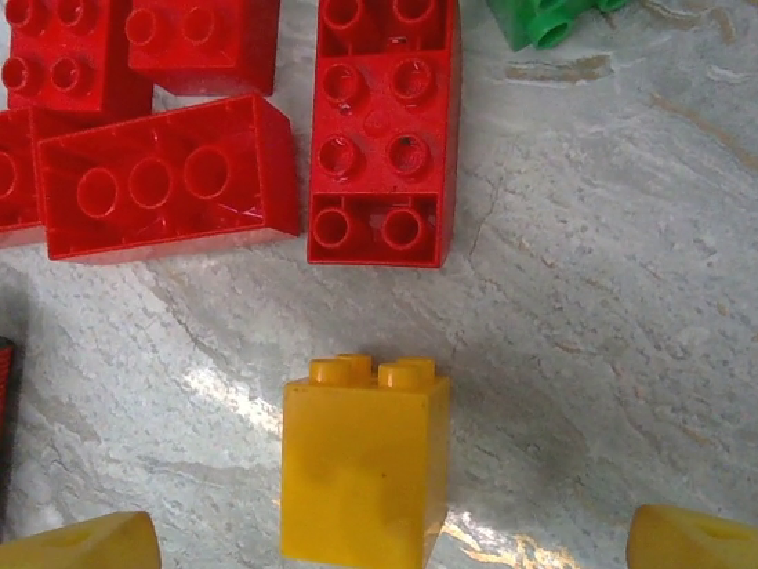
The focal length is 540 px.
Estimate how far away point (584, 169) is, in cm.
12.8
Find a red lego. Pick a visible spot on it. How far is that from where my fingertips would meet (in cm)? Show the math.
Where the fingertips would meet: pixel (394, 536), depth ≈ 9.3 cm
Red lego: pixel (198, 178), depth ≈ 13.1 cm
Forward = object depth - fingertip depth = 13.1 - 9.3 = 3.8 cm
Right of the fingertips ≈ -4.8 cm
Down from the fingertips ≈ -7.3 cm
Total distance = √(forward² + right² + down²) = √(3.8² + (-4.8)² + (-7.3)²) = 9.5 cm
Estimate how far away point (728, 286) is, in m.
0.121
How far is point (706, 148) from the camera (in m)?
0.121
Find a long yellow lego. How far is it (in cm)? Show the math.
Location: (363, 431)
Edge pixels: (362, 568), (367, 357)
Apparent span = √((367 - 362)² + (568 - 357)²) = 211 px
Physical span ≈ 4.7 cm
Depth = focal length · physical span / apparent span = 540 · 4.7 / 211 = 12.0 cm
